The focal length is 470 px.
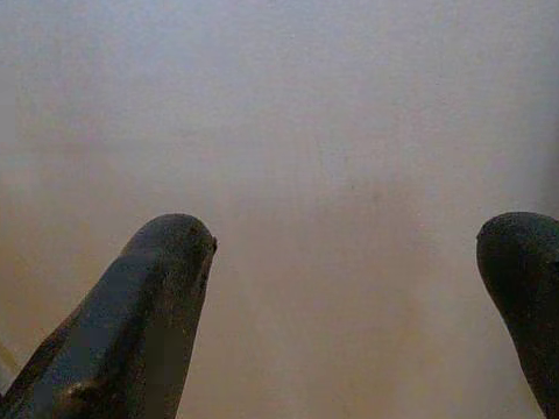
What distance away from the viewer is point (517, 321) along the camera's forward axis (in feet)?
0.29

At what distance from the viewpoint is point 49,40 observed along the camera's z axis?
31.5cm

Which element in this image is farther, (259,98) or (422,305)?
(422,305)

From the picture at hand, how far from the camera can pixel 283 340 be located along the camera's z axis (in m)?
0.47

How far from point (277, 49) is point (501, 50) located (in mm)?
127

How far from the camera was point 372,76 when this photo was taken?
27.6cm

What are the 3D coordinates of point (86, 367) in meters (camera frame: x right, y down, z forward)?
(-0.023, 0.019, 0.060)

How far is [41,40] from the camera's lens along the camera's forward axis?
1.039ft

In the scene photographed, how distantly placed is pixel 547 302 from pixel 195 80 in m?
0.27

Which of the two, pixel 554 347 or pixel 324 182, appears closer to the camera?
pixel 554 347

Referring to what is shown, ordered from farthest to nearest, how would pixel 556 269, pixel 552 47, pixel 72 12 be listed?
pixel 72 12 → pixel 552 47 → pixel 556 269

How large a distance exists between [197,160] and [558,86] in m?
0.24

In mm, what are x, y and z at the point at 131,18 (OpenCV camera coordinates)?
(-90, -117, 291)

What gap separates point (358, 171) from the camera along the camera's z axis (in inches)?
12.77

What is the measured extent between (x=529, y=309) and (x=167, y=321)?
6.3 cm

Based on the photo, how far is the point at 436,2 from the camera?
0.24 metres

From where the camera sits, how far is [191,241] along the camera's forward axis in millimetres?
94

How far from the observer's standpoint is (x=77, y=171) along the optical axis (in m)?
0.39

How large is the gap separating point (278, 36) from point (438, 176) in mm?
138

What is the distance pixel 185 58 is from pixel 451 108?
0.17 m

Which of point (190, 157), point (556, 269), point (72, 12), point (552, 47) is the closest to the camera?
point (556, 269)

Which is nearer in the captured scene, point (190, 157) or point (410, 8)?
point (410, 8)

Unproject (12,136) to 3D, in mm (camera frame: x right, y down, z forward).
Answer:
(-206, -57, 379)
